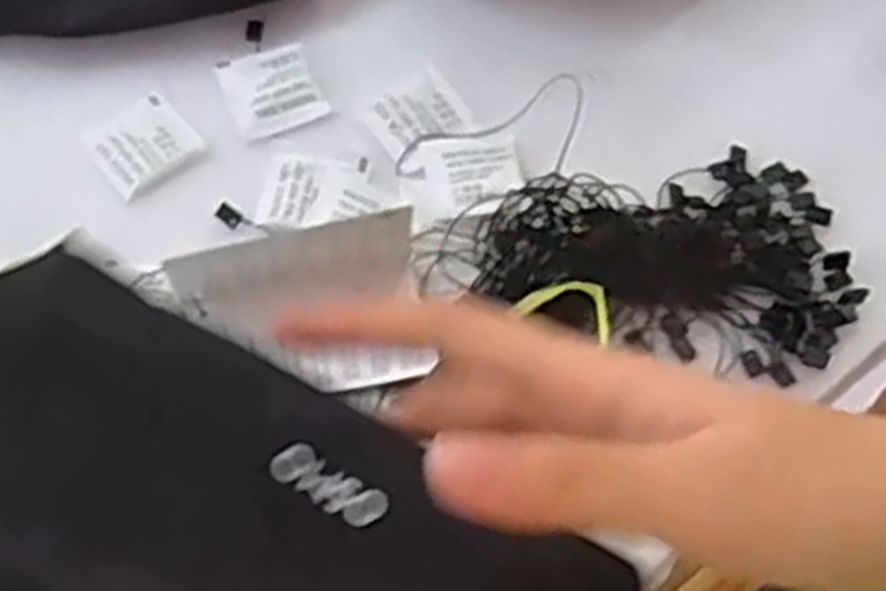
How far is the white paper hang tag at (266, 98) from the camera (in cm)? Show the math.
Edges: (229, 111), (314, 77)
Actual size: about 3.9 cm
Size in the image = sqrt((314 - 229)^2 + (111 - 77)^2) = 92 px
Focal length: about 1100 px
Depth = focal length * actual size / size in the image = 1100 * 3.9 / 92 = 46.6 cm
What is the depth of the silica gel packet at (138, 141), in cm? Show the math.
Edges: (102, 174), (184, 119)
Actual size: about 4.1 cm
Size in the image = sqrt((184 - 102)^2 + (174 - 119)^2) = 99 px
Depth = focal length * actual size / size in the image = 1100 * 4.1 / 99 = 45.6 cm
